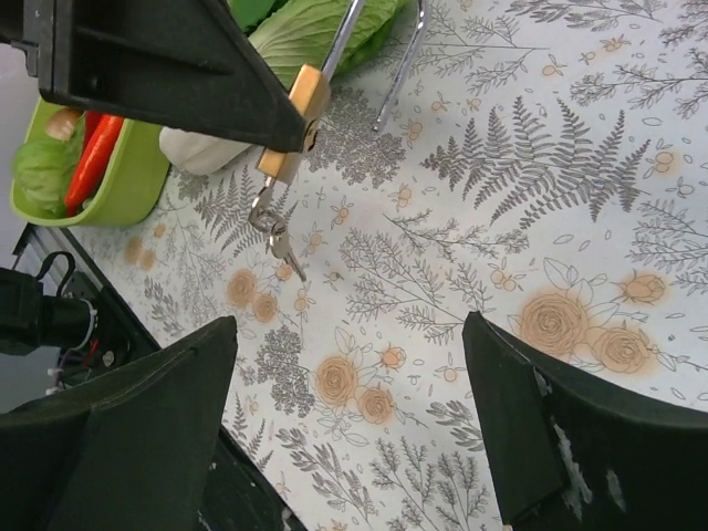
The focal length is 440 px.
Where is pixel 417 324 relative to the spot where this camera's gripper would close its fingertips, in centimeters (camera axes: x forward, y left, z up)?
(18.1, -4.9, -2.2)

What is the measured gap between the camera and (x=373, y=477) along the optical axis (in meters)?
0.322

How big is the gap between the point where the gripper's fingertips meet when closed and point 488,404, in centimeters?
5.1

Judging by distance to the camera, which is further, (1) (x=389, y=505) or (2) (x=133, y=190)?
(2) (x=133, y=190)

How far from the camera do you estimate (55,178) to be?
570 mm

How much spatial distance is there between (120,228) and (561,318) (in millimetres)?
554

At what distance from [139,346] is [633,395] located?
0.530 m

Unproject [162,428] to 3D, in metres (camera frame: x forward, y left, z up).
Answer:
(0.093, 0.041, -0.034)

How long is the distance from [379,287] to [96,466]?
0.293m

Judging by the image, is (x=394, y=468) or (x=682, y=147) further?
(x=394, y=468)

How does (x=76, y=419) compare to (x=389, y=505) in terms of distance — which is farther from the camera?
(x=389, y=505)

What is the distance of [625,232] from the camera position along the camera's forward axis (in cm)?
27.1

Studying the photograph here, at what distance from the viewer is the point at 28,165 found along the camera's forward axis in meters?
0.566

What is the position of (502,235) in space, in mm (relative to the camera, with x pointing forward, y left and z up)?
(311, -106, 25)

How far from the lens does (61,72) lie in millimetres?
137

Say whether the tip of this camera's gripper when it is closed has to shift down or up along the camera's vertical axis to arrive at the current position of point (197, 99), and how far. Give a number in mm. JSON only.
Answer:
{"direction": "up", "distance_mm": 81}

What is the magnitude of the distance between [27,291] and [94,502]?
52.3cm

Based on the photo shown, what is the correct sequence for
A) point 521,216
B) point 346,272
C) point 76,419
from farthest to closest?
1. point 346,272
2. point 521,216
3. point 76,419

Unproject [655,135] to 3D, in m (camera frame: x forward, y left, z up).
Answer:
(0.274, -0.192, 0.086)

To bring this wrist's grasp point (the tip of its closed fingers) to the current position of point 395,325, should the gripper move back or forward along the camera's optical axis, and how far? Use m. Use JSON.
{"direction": "forward", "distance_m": 0.190}

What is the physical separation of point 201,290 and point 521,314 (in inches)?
12.99

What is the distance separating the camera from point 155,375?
9.3cm

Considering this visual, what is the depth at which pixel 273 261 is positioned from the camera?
0.423m

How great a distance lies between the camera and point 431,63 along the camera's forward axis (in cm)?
37.8

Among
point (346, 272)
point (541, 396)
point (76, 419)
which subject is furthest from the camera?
point (346, 272)

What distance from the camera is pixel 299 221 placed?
1.370 ft

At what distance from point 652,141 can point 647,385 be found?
153mm
